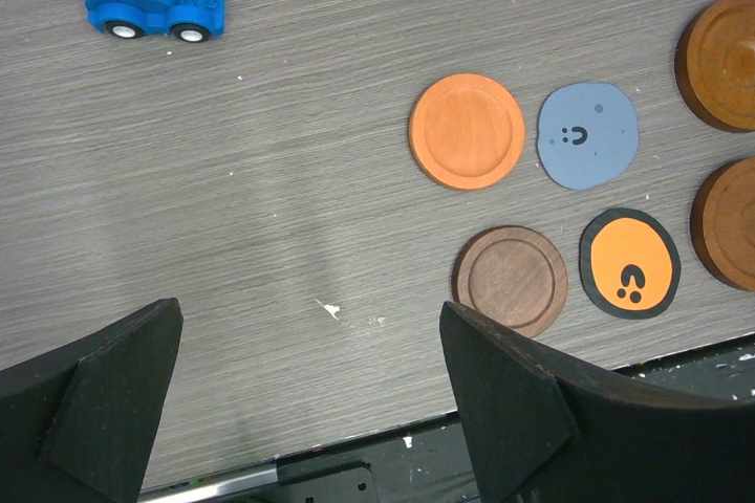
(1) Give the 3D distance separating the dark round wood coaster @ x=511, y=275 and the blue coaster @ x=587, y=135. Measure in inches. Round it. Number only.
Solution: 5
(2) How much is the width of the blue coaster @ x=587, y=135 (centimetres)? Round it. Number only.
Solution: 8
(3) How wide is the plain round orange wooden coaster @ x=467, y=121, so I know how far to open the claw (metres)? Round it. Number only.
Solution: 0.09
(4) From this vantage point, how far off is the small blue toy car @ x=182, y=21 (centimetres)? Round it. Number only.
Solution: 31
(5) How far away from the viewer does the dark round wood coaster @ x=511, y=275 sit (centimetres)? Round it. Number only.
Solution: 35
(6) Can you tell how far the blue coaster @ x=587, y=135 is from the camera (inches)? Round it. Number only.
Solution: 14
